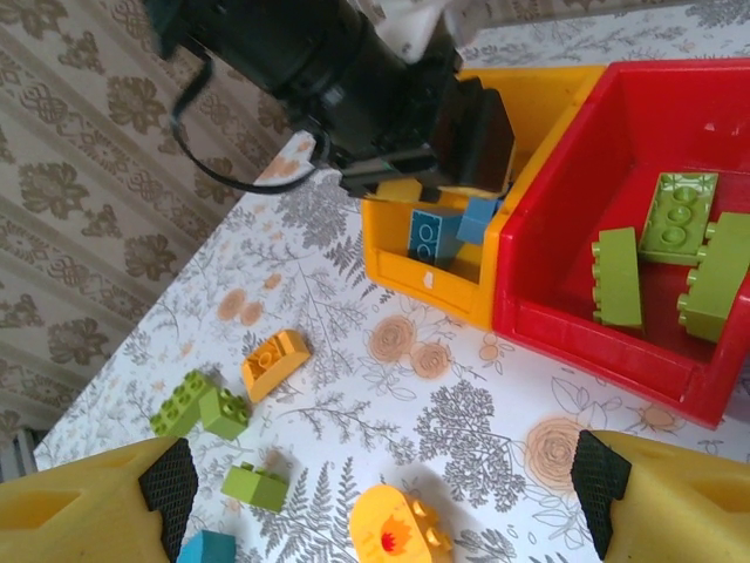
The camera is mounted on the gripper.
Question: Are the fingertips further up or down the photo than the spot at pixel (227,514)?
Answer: Up.

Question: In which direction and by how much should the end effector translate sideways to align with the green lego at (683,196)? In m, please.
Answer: 0.192 metres to the right.

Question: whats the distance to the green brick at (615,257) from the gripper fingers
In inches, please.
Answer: 8.7 inches.

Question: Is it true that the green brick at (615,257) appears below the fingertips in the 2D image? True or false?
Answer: False.

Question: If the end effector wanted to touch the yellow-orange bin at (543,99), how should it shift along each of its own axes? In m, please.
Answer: 0.120 metres to the right / 0.052 metres up / 0.282 metres forward.

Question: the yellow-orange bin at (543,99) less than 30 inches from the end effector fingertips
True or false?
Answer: True.

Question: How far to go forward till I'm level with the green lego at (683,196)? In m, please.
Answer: 0.208 metres.

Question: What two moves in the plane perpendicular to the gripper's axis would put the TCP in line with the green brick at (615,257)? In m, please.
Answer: 0.137 metres to the right / 0.026 metres down.

